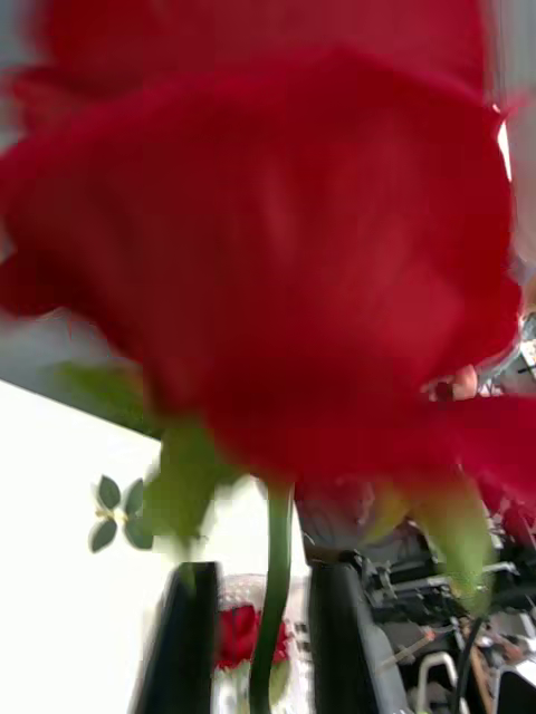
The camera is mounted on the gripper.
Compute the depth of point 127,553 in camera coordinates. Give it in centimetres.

54.9

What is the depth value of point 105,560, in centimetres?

51.7

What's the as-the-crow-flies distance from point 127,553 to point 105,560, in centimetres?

3.6

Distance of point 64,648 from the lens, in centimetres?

43.6

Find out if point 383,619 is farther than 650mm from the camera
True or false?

True

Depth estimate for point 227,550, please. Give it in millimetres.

730

